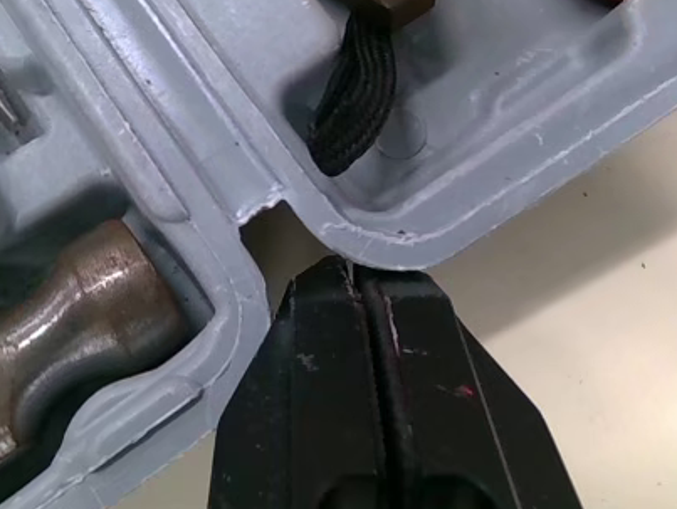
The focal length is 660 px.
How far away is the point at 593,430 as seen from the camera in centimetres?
10.9

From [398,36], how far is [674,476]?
0.274 ft

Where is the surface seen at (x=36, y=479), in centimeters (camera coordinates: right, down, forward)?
(-3.9, 2.9, 8.4)

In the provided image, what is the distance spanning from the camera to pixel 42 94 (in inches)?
3.73

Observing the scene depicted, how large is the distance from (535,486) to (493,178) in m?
0.042

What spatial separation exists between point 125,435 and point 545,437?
0.050 m

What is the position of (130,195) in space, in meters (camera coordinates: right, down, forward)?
(-0.030, -0.008, 0.091)

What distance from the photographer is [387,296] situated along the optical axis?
0.079 metres

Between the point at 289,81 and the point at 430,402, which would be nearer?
the point at 430,402

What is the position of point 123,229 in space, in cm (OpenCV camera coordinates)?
(-3.0, -0.4, 9.0)

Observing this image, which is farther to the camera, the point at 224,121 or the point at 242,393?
the point at 224,121

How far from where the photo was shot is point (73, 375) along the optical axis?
0.085 m

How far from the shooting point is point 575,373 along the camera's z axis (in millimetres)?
109

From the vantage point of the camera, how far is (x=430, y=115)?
0.357 feet

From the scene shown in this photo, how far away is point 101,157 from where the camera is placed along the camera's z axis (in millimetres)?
93

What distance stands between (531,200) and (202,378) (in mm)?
49

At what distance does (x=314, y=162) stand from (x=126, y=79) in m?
0.029

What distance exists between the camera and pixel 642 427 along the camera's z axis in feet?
0.356

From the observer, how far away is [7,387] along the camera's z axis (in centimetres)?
8.5

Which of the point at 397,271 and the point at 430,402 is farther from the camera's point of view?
the point at 397,271

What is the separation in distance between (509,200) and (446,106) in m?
0.027
